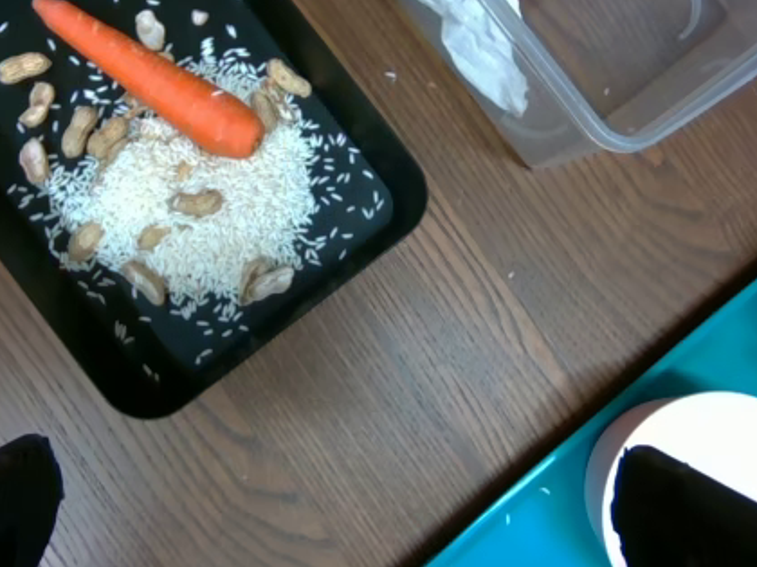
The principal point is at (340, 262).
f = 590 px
Q1. Write the position of the carrot relative to the camera as x, y, z, in inches, using the axes x right, y down, z forward.
A1. (-2.6, -2.9, 11.3)

